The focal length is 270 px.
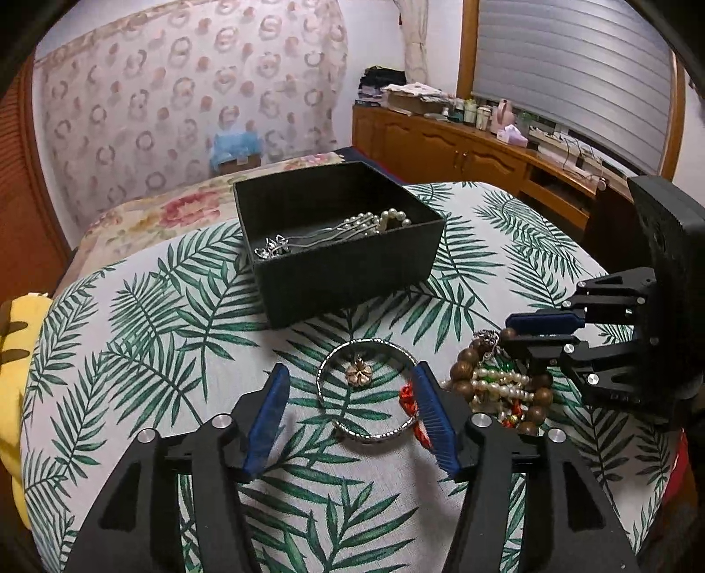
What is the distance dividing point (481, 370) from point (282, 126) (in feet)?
6.96

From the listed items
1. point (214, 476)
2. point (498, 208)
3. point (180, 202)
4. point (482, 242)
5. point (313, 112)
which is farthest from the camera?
point (313, 112)

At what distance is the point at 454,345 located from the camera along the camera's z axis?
17.0 cm

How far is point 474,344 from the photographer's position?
15.4cm

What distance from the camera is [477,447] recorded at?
0.06m

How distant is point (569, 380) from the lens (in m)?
0.15

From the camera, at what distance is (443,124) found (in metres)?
1.25

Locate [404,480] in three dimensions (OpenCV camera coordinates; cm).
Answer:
(2.6, 9.0, 11.1)

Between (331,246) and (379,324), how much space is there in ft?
0.21

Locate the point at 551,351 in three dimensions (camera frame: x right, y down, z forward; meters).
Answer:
(0.121, 0.031, 0.131)

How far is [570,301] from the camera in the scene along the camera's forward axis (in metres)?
0.15

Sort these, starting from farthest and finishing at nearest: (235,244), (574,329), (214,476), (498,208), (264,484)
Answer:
(498,208) → (235,244) → (574,329) → (264,484) → (214,476)

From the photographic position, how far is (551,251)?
0.26 metres

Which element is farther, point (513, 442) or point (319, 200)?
point (319, 200)

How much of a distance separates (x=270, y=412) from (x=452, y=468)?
62 millimetres

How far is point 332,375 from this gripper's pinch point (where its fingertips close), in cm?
2.6

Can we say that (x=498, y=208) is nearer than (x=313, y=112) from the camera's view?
Yes

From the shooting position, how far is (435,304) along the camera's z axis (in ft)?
0.64

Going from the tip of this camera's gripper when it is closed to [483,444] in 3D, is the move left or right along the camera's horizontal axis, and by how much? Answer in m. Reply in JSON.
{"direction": "right", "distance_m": 0.037}

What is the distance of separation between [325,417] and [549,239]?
347 millimetres

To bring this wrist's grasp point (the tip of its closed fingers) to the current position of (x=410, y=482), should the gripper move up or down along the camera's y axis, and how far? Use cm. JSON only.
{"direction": "down", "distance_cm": 5.6}

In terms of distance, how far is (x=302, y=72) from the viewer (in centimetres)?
143.6

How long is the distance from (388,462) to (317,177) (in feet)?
0.77

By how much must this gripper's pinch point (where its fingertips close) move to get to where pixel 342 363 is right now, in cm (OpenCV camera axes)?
(-0.6, 0.3, 2.8)

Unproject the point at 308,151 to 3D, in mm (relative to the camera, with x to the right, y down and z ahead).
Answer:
(-344, -1170, 1899)

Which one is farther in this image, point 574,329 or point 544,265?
point 544,265

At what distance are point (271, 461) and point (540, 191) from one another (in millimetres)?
1352
